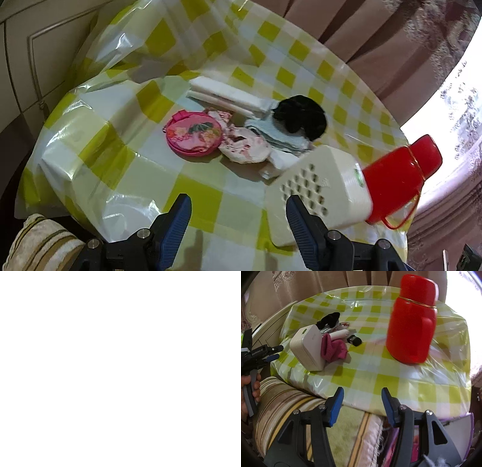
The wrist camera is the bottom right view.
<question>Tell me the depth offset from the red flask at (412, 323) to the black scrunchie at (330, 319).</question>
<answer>~13.0 centimeters.</answer>
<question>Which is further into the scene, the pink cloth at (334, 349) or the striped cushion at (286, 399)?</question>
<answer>The pink cloth.</answer>
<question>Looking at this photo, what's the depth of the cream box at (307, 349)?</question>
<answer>~17.8 centimeters.</answer>
